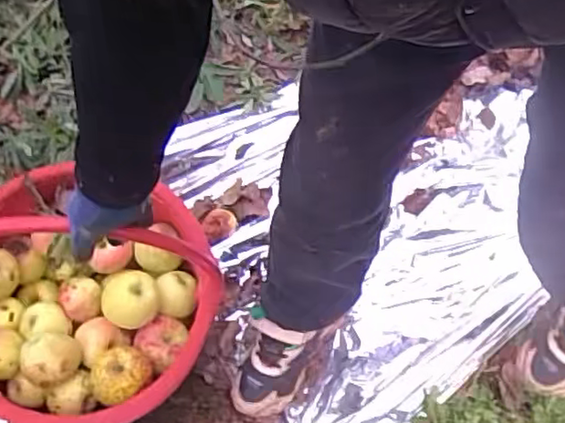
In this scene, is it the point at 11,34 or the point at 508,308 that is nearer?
the point at 508,308

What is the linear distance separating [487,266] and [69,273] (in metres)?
0.689

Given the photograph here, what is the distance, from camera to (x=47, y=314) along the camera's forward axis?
910mm

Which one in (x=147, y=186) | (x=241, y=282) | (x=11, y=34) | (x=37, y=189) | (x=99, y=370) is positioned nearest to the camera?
(x=147, y=186)

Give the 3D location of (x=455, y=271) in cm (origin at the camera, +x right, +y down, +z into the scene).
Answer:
(29.3, 10.2, 106.0)

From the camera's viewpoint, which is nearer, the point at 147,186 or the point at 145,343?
the point at 147,186

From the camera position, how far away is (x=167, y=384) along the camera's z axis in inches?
34.47

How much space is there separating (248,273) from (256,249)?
0.050 metres

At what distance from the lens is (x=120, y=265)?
97.0 cm

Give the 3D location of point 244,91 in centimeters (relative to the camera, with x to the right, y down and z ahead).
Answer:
(-7.9, -24.6, 128.3)

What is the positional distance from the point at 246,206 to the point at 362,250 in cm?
44.3

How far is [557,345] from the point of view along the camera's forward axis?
0.953m

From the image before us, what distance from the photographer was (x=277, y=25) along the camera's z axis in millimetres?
1337

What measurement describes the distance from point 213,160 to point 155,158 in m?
0.606

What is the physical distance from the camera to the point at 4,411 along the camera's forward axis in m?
0.852

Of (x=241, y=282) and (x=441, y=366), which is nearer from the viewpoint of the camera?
(x=441, y=366)

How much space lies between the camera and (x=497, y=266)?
42.40 inches

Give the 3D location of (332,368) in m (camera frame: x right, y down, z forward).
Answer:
(0.078, 0.246, 0.975)

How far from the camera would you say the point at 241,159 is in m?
1.197

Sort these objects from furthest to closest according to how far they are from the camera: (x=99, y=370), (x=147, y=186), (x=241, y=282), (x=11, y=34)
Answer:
(x=11, y=34) > (x=241, y=282) > (x=99, y=370) > (x=147, y=186)

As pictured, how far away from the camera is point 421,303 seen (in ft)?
3.368

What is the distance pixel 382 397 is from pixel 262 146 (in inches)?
20.91

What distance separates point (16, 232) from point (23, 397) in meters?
0.247
